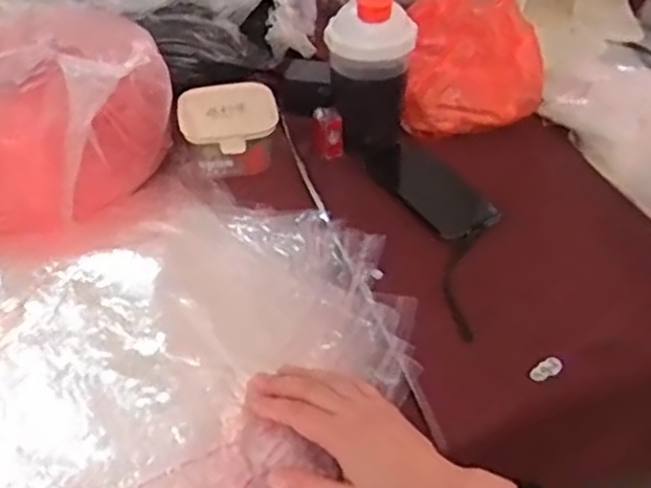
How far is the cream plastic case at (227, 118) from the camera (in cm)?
82.3
